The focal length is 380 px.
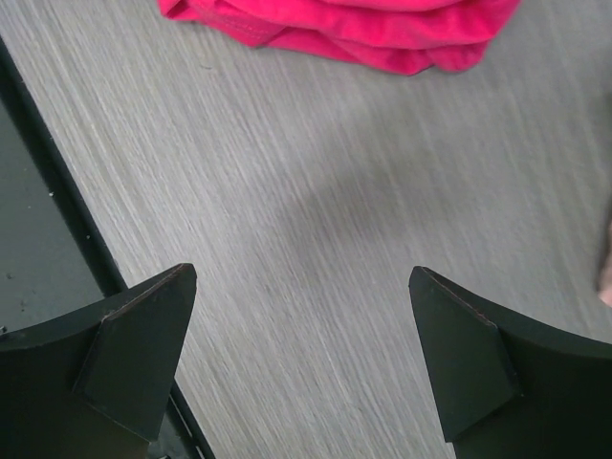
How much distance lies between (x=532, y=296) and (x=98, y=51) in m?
0.325

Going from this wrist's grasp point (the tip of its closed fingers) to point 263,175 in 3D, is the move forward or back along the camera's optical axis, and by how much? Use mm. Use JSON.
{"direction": "forward", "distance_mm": 95}

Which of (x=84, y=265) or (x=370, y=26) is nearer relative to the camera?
(x=370, y=26)

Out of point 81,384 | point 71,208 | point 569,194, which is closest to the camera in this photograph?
point 81,384

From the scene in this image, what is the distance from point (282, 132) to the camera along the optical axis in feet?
0.783

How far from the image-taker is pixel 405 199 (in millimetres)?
240

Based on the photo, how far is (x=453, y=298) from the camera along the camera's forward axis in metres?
0.107

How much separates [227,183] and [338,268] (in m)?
0.094

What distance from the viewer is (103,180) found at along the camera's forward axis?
25.4cm

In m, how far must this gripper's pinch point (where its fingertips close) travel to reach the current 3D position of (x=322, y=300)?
0.114

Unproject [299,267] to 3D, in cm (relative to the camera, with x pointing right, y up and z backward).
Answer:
(-0.5, -2.6, -25.5)

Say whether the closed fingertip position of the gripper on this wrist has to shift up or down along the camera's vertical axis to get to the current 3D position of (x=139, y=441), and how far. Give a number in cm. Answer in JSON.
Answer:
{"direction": "down", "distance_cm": 4.1}

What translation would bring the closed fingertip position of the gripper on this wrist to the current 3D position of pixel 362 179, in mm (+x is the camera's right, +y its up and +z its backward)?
(38, 50, -91)

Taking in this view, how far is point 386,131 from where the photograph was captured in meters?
0.233

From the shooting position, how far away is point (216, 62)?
9.20 inches

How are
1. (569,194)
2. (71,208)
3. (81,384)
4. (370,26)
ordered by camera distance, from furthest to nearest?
(71,208)
(569,194)
(370,26)
(81,384)

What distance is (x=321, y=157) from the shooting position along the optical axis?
9.44 inches

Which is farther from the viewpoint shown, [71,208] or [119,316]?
[71,208]

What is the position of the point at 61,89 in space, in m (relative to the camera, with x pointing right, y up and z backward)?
(-0.162, 0.092, -0.245)

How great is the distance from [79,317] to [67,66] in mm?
223

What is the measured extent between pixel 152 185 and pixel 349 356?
0.180 m

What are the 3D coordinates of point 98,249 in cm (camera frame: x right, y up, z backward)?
(-14.9, -1.4, -26.6)

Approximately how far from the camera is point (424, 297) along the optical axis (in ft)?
0.437

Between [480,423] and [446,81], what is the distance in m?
0.197

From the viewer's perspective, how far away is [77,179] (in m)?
0.255

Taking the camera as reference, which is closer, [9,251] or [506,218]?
[506,218]

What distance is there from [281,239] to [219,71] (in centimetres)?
11.4
